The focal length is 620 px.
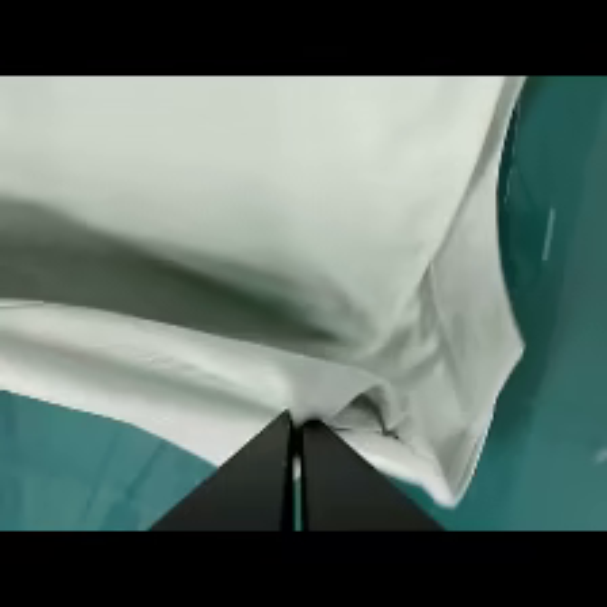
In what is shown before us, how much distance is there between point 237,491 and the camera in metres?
0.12

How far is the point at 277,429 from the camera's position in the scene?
0.15 meters

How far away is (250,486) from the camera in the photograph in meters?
0.12

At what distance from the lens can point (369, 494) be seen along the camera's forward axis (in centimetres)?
11.5
